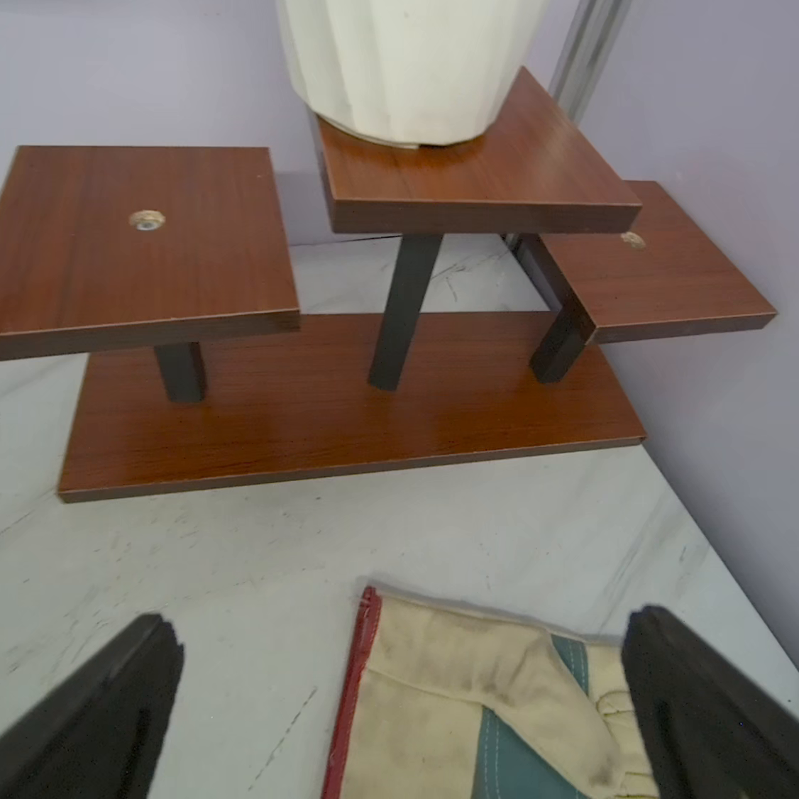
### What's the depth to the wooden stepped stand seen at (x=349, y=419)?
Around 394 mm.

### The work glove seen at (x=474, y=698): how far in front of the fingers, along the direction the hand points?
Around 114 mm.

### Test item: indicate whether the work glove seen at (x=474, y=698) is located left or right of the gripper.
Right.

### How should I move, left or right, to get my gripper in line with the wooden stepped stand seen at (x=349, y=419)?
Left.

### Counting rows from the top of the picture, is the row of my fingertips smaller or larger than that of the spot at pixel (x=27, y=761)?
Smaller.

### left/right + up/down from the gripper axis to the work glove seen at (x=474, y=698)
46 mm right; 211 mm down.

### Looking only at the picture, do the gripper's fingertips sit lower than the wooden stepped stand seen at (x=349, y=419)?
Yes.

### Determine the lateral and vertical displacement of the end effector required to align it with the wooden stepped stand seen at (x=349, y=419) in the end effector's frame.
41 mm left; 124 mm down.

